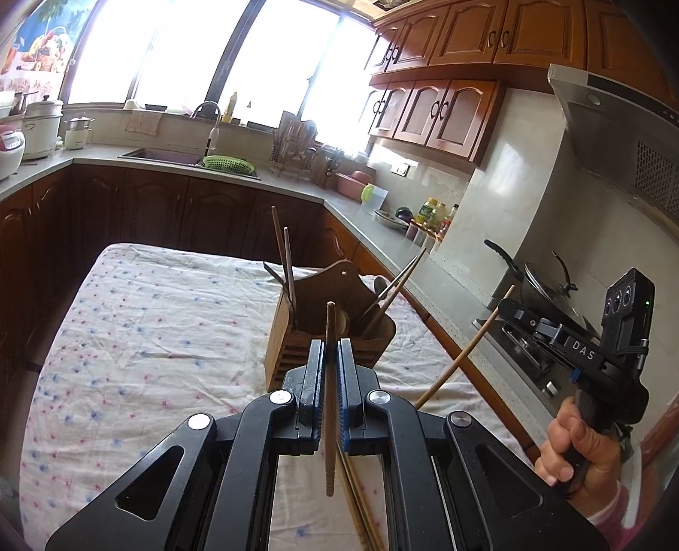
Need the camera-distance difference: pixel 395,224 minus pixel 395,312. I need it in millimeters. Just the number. 669
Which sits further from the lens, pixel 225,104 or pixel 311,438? pixel 225,104
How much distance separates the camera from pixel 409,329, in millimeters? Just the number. 615
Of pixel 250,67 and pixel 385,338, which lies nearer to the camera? pixel 385,338
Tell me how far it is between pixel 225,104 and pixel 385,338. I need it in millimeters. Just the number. 1798
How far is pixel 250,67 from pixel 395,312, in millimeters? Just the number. 1891
